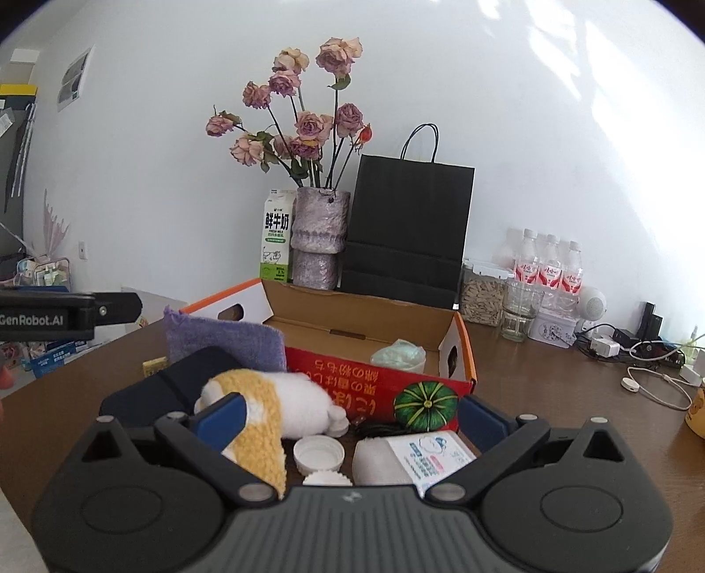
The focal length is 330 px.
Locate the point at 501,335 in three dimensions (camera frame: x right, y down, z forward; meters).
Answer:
(0.303, 0.036, 0.621)

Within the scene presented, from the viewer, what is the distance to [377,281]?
27.82 inches

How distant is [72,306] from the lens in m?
0.115

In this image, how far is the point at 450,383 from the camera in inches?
10.85

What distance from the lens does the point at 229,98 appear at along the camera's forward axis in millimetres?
781

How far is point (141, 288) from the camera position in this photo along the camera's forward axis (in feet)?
3.559

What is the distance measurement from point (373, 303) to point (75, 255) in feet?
5.352

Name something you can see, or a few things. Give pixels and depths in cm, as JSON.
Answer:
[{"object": "box", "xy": [378, 388], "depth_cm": 29.2}]

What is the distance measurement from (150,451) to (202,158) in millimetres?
1039

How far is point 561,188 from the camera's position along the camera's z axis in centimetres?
62.5

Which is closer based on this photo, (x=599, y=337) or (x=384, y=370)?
(x=384, y=370)

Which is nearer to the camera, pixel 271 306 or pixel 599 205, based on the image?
pixel 271 306

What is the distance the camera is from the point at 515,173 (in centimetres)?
65.0

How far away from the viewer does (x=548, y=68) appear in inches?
20.89

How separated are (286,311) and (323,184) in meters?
0.340

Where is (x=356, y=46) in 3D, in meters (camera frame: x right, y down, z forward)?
(0.006, -0.479, 0.430)

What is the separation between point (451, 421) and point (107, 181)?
150.5 centimetres

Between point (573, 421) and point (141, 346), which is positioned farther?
point (141, 346)
